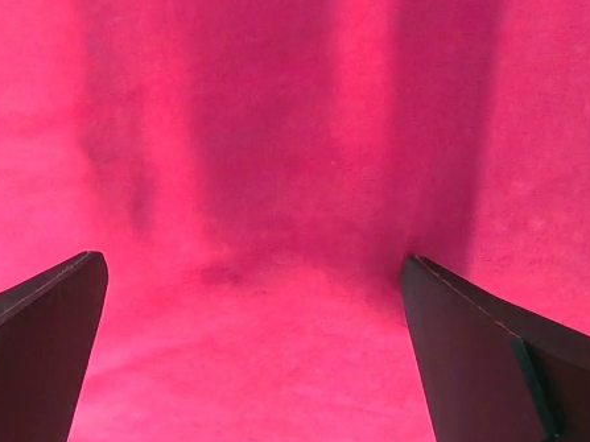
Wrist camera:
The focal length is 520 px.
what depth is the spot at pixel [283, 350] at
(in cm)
17.6 centimetres.
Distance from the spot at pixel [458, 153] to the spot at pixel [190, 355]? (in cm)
Straight line: 11.2 centimetres.
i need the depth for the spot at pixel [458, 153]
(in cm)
That's 13.9 centimetres.
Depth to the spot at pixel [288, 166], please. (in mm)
Roughly 147 millimetres from the viewpoint.
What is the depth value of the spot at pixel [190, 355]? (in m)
Around 0.182 metres.
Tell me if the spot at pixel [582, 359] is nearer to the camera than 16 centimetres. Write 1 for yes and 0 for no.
1
